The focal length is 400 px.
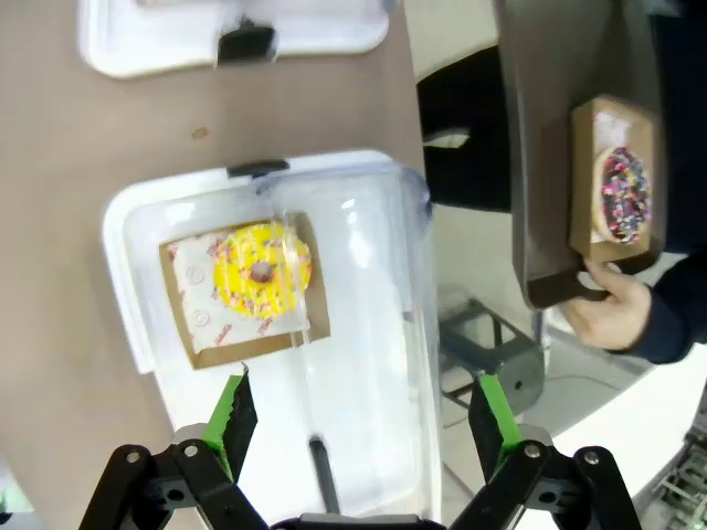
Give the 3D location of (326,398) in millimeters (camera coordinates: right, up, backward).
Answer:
(-32, -147, -452)

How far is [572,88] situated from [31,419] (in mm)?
663

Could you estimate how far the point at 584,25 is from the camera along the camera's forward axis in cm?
28.3

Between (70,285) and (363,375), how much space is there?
1.128 feet

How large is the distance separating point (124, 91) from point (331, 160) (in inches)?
8.69

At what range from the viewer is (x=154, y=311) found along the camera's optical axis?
1.185ft

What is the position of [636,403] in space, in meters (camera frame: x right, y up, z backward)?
(0.730, -0.337, -0.808)

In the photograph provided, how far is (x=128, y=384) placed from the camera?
0.371 meters

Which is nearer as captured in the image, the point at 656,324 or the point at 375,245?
the point at 656,324

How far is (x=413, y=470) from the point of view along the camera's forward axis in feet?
1.700

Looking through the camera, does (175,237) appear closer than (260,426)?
Yes

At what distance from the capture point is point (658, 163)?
310 millimetres

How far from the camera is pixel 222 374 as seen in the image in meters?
0.402

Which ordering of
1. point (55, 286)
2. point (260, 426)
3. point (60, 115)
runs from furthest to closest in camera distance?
1. point (260, 426)
2. point (55, 286)
3. point (60, 115)

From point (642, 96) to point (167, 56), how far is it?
0.472 m

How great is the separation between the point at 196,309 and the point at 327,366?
16.0cm

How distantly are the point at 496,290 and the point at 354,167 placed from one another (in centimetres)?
141.6

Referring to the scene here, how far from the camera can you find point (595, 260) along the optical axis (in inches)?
12.27

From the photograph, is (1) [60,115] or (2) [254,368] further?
(2) [254,368]

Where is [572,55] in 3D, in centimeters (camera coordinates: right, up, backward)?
(19.9, 19.7, -28.6)

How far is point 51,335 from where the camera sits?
13.03 inches

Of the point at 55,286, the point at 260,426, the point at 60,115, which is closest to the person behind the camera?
the point at 60,115

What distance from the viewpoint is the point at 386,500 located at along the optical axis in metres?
0.502
